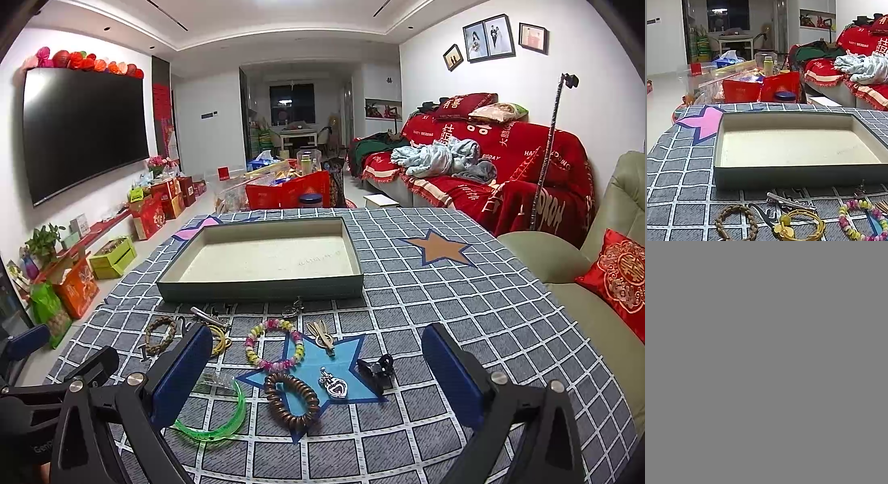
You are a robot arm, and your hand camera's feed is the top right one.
the empty grey-green tray at (804,177) z distance from camera (m) = 0.30
Euclidean distance the empty grey-green tray at (804,177) to the spot at (770,143) (m) = 0.14
closer to camera (the spot at (838,37) vs the spot at (800,42)) = spot at (838,37)
camera-to-spot at (693,57) distance (m) = 5.29
the spot at (845,139) camera range (m) = 0.45
distant one of the spot at (770,143), the spot at (740,92) = spot at (740,92)
camera range to the spot at (779,35) (m) = 5.75
